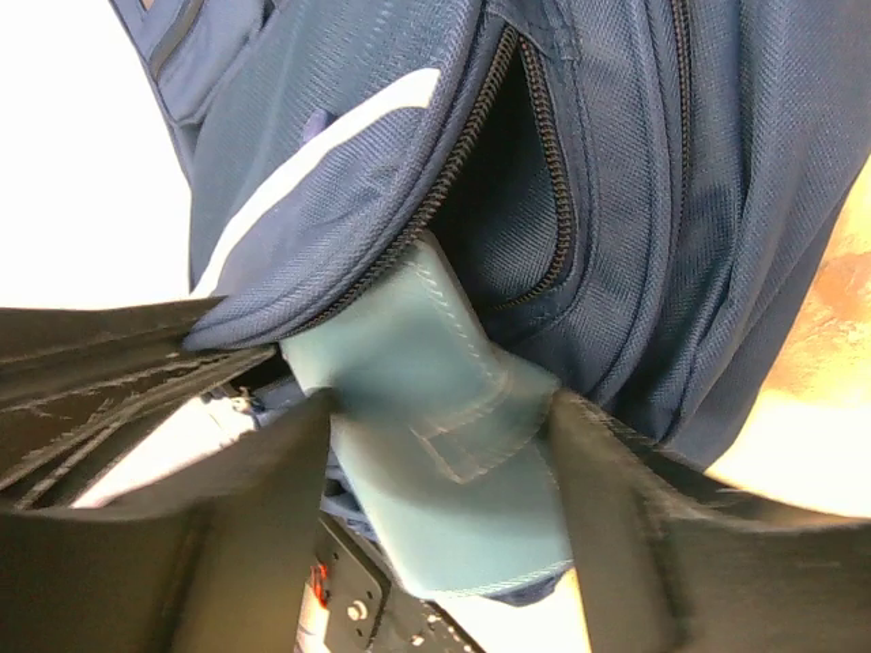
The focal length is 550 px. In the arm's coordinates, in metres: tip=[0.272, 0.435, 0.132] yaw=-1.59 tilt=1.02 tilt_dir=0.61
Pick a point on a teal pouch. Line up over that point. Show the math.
Teal pouch: at (436, 450)
Where the gripper would land: (441, 399)
Error right in the image: about 0.008 m
Error up in the image: about -0.011 m
Image right, in the arm's axes = (cos(yaw), sin(yaw)) = (cos(-1.59), sin(-1.59)) = (-0.019, -1.000)
Image up, in the arm's axes = (-sin(yaw), cos(yaw)) = (1.000, -0.019)
Move = error right * image right + error up * image up = 0.008 * (-0.019, -1.000) + (-0.011) * (1.000, -0.019) = (-0.011, -0.008) m
Target = tip + move = (0.272, 0.435) + (-0.011, -0.008) = (0.261, 0.427) m
Length of the move = sqrt((-0.011)^2 + (-0.008)^2) = 0.014 m
Lined up to begin with (within 0.02 m)? 0.014 < 0.02, so yes
